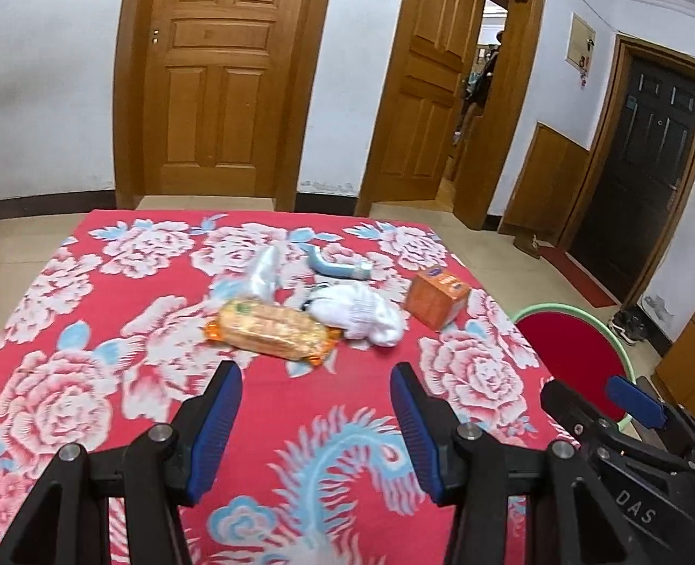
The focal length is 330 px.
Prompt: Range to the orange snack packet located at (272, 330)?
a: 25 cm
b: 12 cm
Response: a: 25 cm

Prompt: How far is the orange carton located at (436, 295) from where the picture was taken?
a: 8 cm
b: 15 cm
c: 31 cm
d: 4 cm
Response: c: 31 cm

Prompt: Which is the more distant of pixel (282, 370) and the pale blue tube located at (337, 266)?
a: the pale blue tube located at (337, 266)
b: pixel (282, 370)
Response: a: the pale blue tube located at (337, 266)

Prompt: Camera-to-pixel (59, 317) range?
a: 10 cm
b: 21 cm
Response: b: 21 cm

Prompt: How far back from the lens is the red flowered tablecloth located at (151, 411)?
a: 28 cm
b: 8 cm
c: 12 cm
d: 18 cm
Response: d: 18 cm

